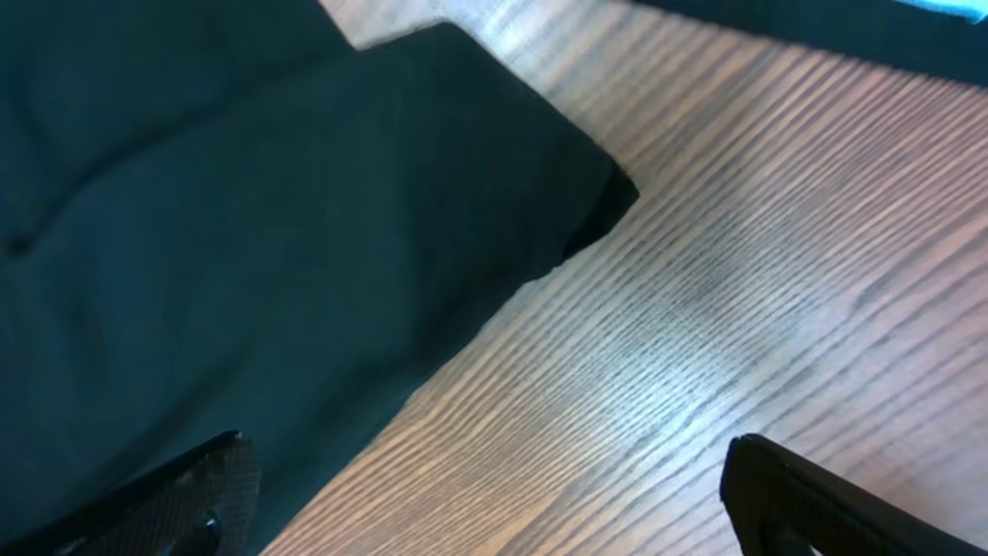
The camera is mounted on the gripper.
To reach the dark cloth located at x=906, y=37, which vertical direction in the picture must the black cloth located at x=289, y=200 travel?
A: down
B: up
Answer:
B
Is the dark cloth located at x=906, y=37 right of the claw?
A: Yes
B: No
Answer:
A
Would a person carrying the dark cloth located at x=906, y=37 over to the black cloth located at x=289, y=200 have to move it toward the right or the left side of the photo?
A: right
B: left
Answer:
B
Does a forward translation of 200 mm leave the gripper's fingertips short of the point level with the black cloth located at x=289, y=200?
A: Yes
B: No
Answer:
B
